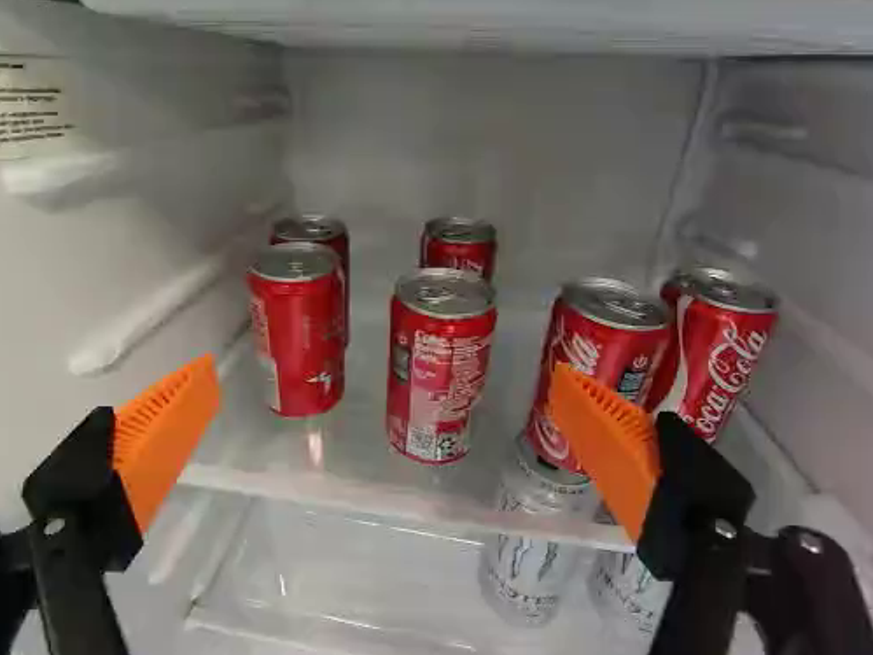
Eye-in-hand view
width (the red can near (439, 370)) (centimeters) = 5.2
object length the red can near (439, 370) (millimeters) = 112
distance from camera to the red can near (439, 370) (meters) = 0.213
